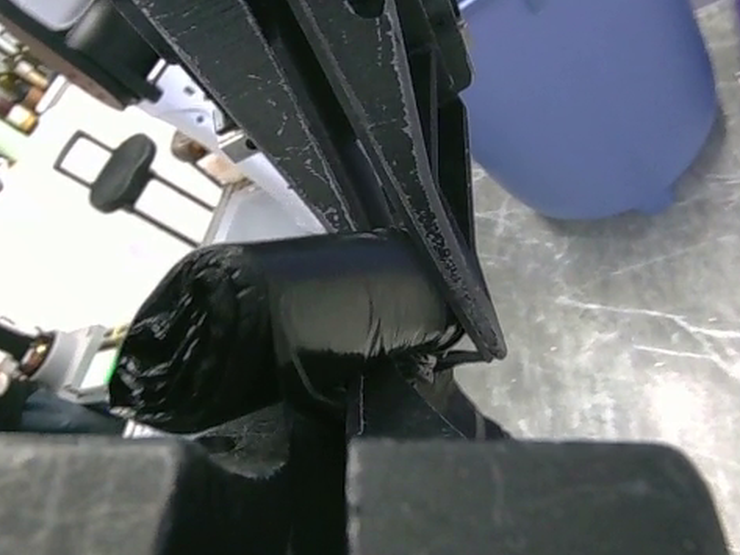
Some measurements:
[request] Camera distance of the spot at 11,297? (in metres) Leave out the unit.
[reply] 2.292
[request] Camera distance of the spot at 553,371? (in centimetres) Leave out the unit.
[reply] 51.6
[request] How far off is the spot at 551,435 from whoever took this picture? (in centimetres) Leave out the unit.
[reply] 48.8
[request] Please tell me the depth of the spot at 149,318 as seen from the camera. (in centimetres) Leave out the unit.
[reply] 8.0
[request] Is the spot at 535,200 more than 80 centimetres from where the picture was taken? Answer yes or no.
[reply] no
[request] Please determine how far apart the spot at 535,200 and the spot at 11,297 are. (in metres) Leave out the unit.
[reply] 2.297
